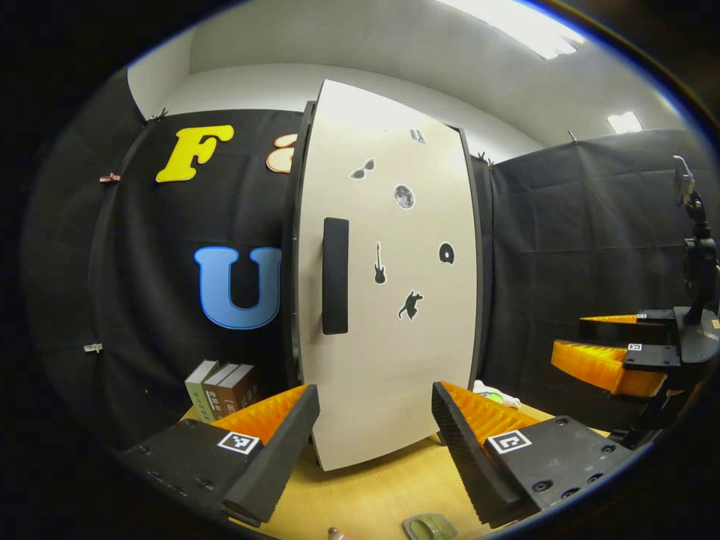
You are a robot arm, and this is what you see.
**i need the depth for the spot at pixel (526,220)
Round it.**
Around 103 cm.

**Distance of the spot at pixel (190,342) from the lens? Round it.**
Around 66 cm.

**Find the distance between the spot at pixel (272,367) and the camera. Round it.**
Around 76 cm.

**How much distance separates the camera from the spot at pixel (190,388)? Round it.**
Around 37 cm.

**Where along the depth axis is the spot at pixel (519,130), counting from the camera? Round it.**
Around 153 cm.

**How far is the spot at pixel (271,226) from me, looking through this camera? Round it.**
Around 81 cm.

